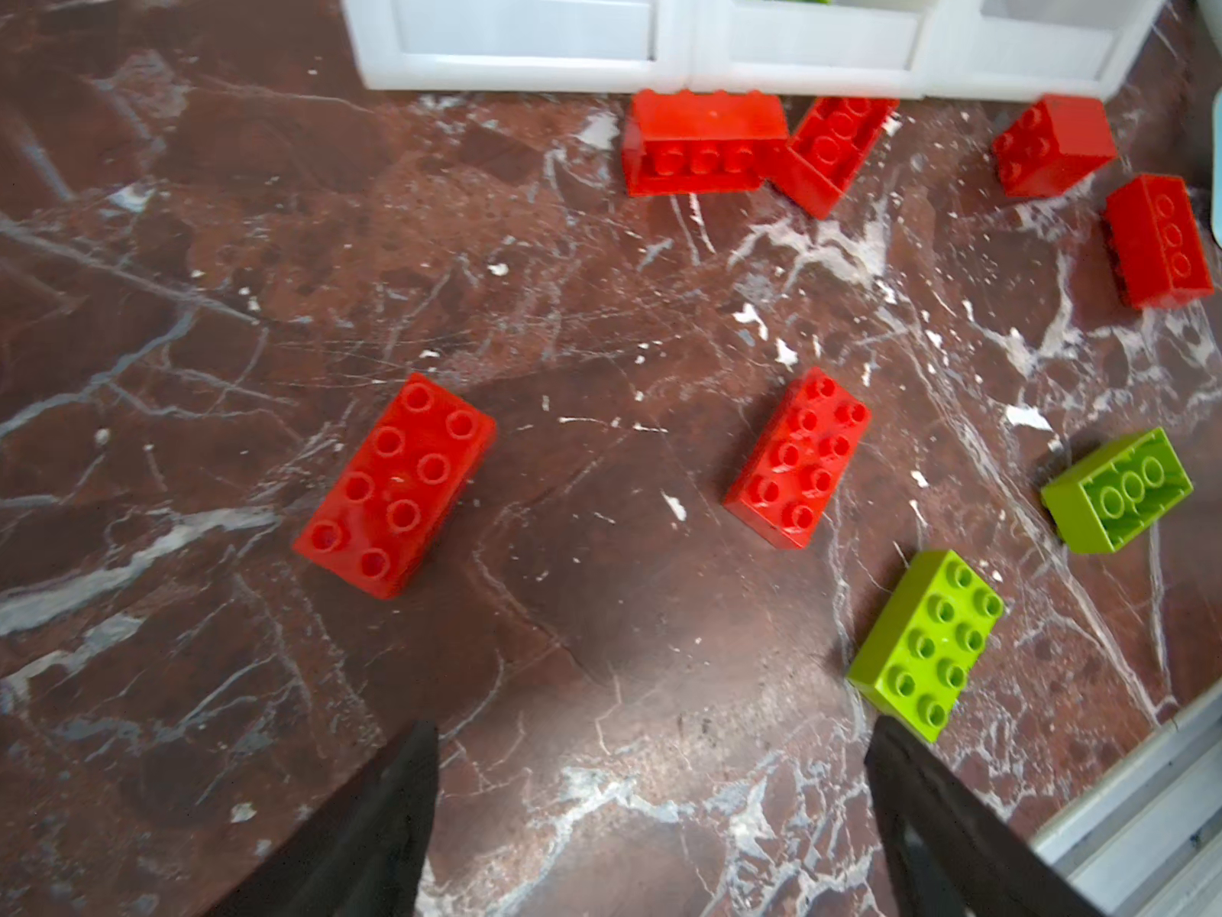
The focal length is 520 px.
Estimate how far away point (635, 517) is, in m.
0.202
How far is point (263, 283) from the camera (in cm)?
18.4
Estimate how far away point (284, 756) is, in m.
0.162
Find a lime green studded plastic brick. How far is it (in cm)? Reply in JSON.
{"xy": [922, 647], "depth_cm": 20.0}
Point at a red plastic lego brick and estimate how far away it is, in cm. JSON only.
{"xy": [367, 536], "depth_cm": 16.1}
